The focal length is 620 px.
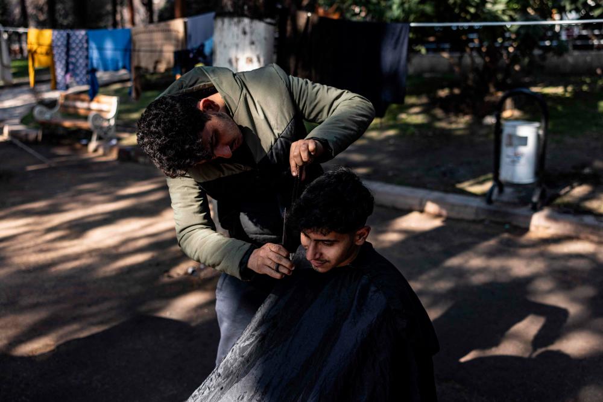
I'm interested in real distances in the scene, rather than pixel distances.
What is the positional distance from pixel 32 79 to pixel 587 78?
10289 mm

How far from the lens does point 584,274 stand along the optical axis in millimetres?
4594

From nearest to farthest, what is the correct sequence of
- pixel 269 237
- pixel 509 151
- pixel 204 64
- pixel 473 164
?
pixel 269 237
pixel 509 151
pixel 473 164
pixel 204 64

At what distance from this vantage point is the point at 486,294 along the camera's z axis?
14.3 ft

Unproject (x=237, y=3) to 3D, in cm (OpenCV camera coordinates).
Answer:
(-51, -158, 493)

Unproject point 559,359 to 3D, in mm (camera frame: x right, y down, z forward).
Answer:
(1480, 911, 3533)

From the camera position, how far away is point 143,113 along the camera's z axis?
2.01 m

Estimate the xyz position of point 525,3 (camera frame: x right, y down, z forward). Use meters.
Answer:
(3.04, -2.68, 8.36)

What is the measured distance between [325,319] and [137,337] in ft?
7.33

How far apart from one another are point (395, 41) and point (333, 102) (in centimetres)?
365

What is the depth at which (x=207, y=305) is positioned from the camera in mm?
4457

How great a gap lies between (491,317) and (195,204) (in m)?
2.43

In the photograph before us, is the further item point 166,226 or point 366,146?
point 366,146

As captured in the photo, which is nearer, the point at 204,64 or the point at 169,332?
the point at 169,332

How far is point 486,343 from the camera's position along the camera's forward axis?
375 cm

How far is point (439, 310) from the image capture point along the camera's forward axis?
165 inches

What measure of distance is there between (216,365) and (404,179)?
505 cm

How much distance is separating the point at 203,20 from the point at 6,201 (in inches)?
147

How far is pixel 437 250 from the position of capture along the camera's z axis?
5.22 meters

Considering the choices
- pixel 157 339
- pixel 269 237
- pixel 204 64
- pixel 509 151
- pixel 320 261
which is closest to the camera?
pixel 320 261

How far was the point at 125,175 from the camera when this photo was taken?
825 cm

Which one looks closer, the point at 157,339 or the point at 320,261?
the point at 320,261

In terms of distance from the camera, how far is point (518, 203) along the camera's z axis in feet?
19.3
